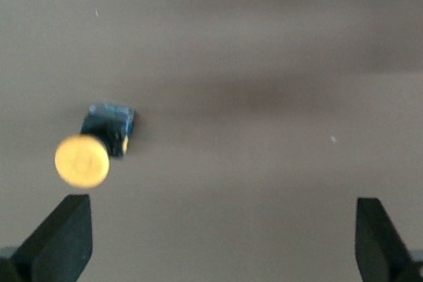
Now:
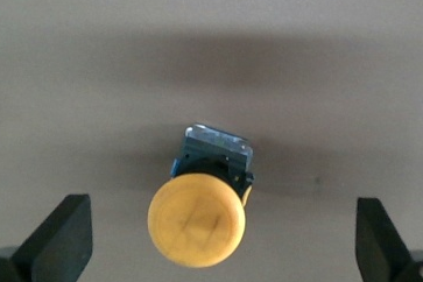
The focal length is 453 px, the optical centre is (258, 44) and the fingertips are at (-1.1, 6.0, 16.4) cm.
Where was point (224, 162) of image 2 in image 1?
[105, 128]
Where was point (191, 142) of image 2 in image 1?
[89, 116]
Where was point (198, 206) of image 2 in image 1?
[79, 154]
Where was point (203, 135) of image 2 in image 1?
[101, 109]
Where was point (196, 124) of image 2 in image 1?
[98, 101]
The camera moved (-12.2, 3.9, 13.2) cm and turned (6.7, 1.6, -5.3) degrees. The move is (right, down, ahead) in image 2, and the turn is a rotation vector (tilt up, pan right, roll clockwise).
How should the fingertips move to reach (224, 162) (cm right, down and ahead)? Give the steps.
Same point in image 1: (105, 128)
Lens distortion: small
Corrected for the turn = (105, 128) rotated by (-6.7, -1.6, 5.3) degrees = (76, 170)
Shift in x = 76 - 224 = -148 px
Pixels from centre = 76 - 258 = -182 px
Depth = (focal length * move right - pixels from centre * move ahead) / shift = (453 * (-12.2) - (-182) * 13.2) / (-148) = (-5526.6 - (-2402.4)) / (-148) = -3124.2 / (-148) = 21.1 cm
Right of the camera = (x - centre x) * depth / focal length = (224 - 258) * 21.1 / 453 = -1.6 cm
Down from the camera = (y - centre y) * depth / focal length = (162 - 44) * 21.1 / 453 = 5.5 cm
Offset = (right, down, depth) - fingertips = (-1.6, 5.5, 21.1) - (-1.1, 6.0, 16.4) = (-0.5, -0.5, 4.7) cm
Is that point where the fingertips would close? no
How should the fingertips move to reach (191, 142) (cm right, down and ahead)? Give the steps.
Same point in image 1: (89, 116)
Lens distortion: small
Corrected for the turn = (89, 116) rotated by (-6.7, -1.6, 5.3) degrees = (61, 155)
Shift in x = 61 - 191 = -130 px
Pixels from centre = 61 - 258 = -197 px
Depth = (focal length * move right - pixels from centre * move ahead) / shift = (453 * (-12.2) - (-197) * 13.2) / (-130) = (-5526.6 - (-2600.4)) / (-130) = -2926.2 / (-130) = 22.5 cm
Right of the camera = (x - centre x) * depth / focal length = (191 - 258) * 22.5 / 453 = -3.3 cm
Down from the camera = (y - centre y) * depth / focal length = (142 - 44) * 22.5 / 453 = 4.9 cm
Offset = (right, down, depth) - fingertips = (-3.3, 4.9, 22.5) - (-1.1, 6.0, 16.4) = (-2.2, -1.1, 6.1) cm
Is that point where the fingertips would close? no
